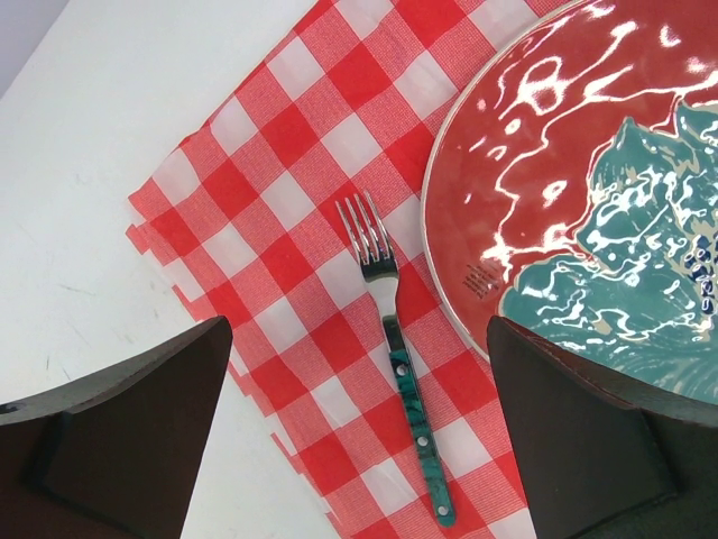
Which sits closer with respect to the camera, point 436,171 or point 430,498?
point 436,171

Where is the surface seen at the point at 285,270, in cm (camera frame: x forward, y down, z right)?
(30.1, -0.4, -5.2)

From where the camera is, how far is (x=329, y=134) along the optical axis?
0.921 feet

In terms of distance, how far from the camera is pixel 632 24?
216 millimetres

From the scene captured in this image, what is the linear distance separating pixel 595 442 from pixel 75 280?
404 millimetres

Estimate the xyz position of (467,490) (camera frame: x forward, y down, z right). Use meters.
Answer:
(0.270, 0.132, 0.065)

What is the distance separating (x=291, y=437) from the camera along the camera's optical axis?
12.01 inches

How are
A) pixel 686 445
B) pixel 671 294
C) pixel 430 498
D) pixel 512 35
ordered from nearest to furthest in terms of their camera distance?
pixel 686 445
pixel 671 294
pixel 512 35
pixel 430 498

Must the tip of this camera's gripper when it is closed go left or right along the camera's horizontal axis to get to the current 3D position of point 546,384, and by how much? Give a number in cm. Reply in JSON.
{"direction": "right", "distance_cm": 4.5}

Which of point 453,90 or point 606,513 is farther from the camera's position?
point 453,90

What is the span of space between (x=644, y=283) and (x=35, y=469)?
0.26 metres

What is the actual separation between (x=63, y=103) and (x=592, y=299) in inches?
16.55

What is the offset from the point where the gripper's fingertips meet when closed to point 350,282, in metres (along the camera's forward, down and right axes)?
(0.137, -0.013, -0.005)

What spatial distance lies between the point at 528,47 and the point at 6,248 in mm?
450

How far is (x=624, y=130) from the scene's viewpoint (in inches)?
8.95

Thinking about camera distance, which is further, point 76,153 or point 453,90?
point 76,153

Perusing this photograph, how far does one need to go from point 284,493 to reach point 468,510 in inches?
5.08

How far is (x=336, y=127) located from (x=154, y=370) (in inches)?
8.56

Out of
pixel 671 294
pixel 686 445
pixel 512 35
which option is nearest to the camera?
pixel 686 445

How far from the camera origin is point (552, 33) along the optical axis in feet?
0.73

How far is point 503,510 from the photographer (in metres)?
0.26

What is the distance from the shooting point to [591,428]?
0.08 m

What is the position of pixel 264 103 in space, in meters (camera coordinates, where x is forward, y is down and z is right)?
(0.290, -0.114, -0.064)

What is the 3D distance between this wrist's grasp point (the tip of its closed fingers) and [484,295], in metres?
0.12

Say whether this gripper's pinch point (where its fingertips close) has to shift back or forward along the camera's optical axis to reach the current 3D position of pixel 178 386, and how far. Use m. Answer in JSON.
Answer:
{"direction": "back", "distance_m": 0.040}

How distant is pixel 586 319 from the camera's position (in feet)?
0.78

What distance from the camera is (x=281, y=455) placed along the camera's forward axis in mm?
312
